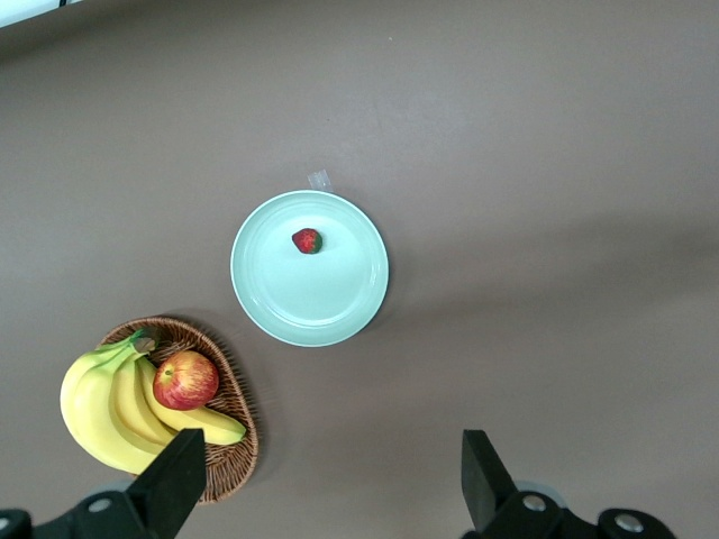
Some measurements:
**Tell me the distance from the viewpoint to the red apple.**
That's 531 millimeters.

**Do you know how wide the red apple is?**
Roughly 78 millimeters.

